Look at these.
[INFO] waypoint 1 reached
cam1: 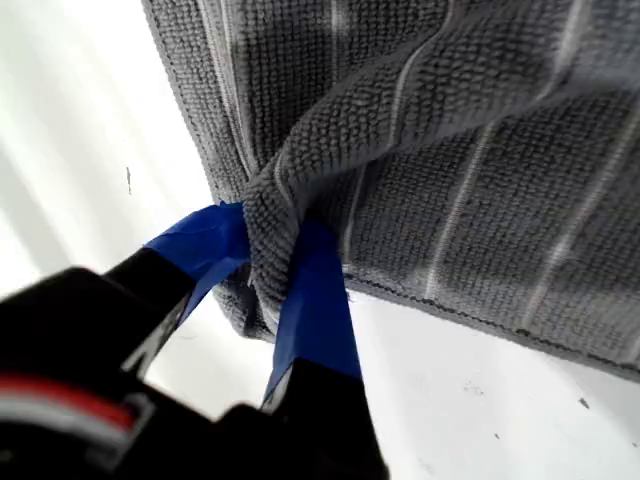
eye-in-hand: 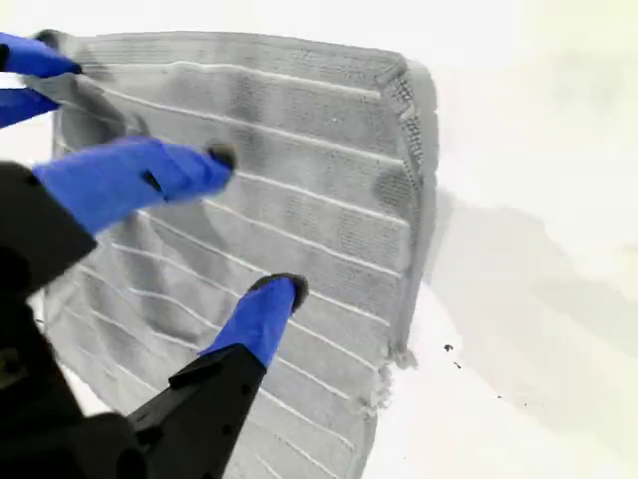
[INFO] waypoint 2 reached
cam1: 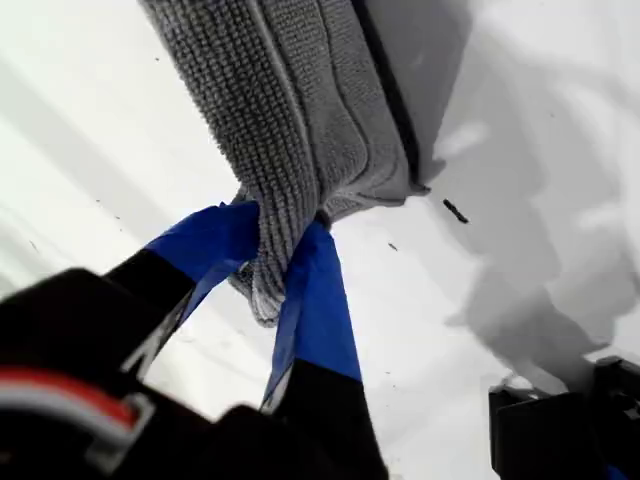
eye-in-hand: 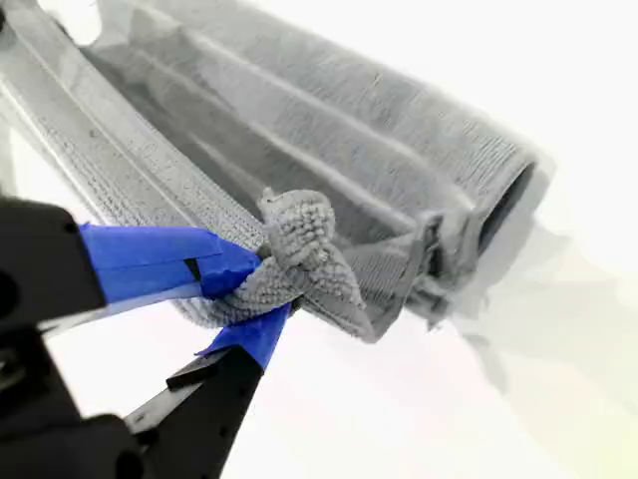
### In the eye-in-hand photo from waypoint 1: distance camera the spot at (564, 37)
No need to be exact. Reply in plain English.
The camera sees the spot at (564, 37) at a depth of 16 centimeters.

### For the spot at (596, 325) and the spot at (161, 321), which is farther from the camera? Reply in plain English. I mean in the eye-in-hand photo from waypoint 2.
Of the pair the spot at (596, 325) and the spot at (161, 321), the one farther out is the spot at (161, 321).

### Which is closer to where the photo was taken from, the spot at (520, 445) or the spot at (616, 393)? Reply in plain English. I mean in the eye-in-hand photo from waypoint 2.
In the comparison between the spot at (520, 445) and the spot at (616, 393), the closer to the camera is the spot at (616, 393).

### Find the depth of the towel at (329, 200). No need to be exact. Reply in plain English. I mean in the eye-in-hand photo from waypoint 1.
The camera sees the towel at (329, 200) at a depth of 22 centimeters.

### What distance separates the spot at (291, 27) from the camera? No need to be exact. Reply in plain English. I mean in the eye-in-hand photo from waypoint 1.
From the lens, the spot at (291, 27) is about 22 centimeters away.

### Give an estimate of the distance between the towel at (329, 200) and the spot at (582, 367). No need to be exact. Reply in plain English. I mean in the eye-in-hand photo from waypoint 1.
The distance separating the towel at (329, 200) and the spot at (582, 367) is roughly 13 centimeters.

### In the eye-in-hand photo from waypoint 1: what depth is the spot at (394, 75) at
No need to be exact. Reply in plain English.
The z-distance from the camera to the spot at (394, 75) is 19 centimeters.

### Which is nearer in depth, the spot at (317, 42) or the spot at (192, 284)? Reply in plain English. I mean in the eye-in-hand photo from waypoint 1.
Of the spot at (317, 42) and the spot at (192, 284), the camera is closer to the spot at (317, 42).

